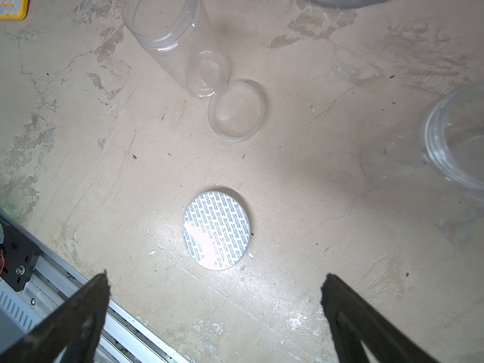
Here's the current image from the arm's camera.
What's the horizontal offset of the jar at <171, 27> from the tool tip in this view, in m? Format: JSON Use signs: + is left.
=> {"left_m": 0.037}
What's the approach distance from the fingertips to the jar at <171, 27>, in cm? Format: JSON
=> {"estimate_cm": 13.4}
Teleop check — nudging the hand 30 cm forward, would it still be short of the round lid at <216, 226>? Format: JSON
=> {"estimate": false}
